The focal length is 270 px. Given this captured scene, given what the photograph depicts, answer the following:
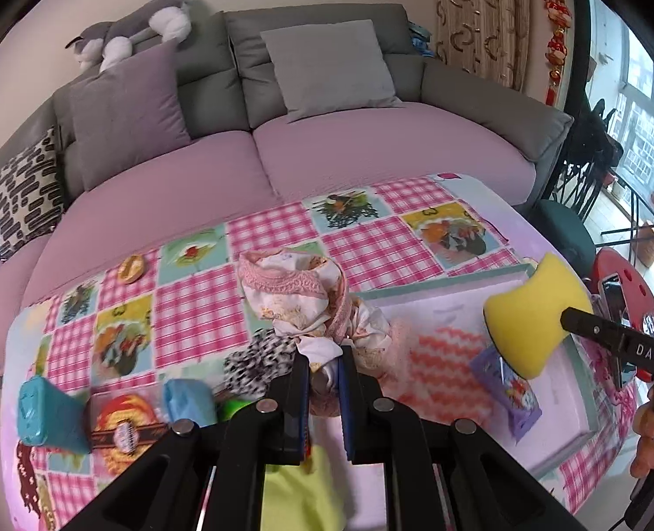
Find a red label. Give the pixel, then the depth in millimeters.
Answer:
[122,427], 148 millimeters

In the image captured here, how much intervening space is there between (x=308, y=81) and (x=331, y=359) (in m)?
0.868

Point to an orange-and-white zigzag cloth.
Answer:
(440, 370)

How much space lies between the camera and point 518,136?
628 mm

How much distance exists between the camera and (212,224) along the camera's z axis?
1.435ft

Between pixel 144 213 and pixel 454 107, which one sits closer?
pixel 144 213

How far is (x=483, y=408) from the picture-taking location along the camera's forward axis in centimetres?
18.2

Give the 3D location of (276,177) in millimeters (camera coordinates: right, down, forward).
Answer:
(-110, -197, 568)

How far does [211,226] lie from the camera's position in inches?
17.15

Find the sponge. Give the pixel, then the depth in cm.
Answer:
(534, 321), 15.5 cm

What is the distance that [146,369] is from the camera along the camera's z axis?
0.248 m

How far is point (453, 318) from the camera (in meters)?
0.268

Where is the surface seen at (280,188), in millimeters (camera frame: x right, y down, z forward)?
(-96, -162, 537)

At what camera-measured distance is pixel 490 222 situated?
37.3 cm

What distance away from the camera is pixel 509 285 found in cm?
28.8

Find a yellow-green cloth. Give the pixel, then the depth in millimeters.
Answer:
(304,497), 153 millimeters

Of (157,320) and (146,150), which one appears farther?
(146,150)

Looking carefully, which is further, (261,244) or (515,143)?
(515,143)

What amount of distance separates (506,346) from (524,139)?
82.1 cm

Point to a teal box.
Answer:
[45, 418]

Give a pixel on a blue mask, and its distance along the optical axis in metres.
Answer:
[188, 400], 0.172 metres

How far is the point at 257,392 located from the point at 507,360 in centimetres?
21.0

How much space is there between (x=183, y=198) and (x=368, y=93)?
2.137 ft
